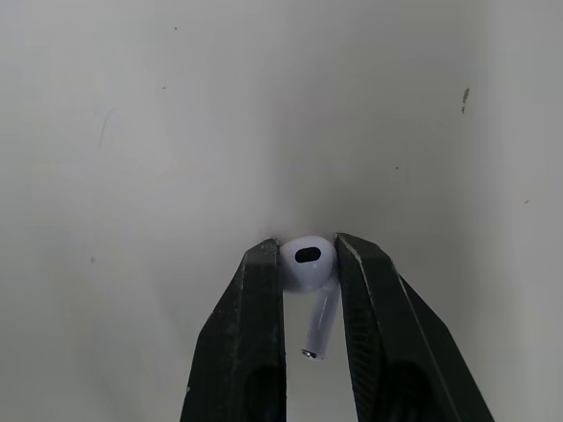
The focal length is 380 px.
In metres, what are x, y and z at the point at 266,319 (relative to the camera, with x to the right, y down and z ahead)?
(-0.003, 0.019, 0.066)

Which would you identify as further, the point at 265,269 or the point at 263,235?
the point at 263,235

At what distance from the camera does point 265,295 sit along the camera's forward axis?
0.071m

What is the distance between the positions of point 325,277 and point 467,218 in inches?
1.91

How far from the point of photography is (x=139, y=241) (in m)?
0.107

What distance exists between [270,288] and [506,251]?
0.265ft

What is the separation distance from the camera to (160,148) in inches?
3.93

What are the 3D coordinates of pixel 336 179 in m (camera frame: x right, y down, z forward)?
(0.016, -0.009, 0.105)

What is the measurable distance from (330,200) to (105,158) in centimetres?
6.3

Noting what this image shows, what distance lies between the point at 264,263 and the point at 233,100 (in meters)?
0.044

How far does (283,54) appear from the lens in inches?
3.66

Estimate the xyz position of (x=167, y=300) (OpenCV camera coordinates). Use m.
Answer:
(-0.034, 0.027, 0.112)

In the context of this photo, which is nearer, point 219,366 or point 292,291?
point 219,366

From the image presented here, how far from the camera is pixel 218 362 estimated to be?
63mm

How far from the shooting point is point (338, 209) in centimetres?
10.7

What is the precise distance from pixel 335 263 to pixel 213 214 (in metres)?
0.037

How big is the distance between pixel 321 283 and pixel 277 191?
0.093ft

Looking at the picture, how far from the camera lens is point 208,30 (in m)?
0.090

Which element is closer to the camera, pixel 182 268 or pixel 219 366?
pixel 219 366

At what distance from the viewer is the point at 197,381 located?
61 millimetres

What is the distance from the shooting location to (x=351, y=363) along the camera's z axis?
0.079 meters
